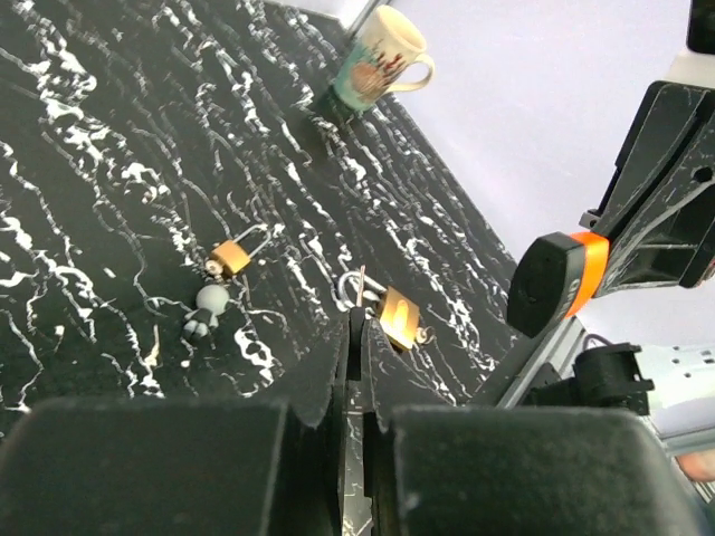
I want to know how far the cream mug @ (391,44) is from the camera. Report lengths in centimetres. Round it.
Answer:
It's about 63 centimetres away.
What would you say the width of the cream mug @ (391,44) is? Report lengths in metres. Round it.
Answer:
roughly 0.13 metres
